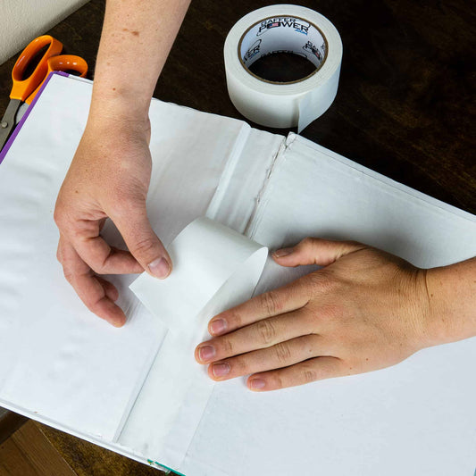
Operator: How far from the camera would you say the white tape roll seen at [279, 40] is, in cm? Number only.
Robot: 61.8
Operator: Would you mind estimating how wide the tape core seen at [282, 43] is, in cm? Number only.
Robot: 7.6
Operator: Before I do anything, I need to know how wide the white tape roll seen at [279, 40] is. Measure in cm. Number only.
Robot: 10.3
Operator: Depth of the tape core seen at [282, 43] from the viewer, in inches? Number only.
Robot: 24.4
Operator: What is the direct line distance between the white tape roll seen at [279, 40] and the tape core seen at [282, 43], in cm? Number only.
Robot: 0.4
